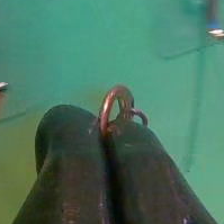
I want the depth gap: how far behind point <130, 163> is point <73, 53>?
6.1 centimetres
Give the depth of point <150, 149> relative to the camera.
8.1 centimetres
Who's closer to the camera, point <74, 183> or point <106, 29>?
Point <74, 183>
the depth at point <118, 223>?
6.9 centimetres
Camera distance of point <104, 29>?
14.5 centimetres
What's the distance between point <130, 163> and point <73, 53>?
6.7 centimetres
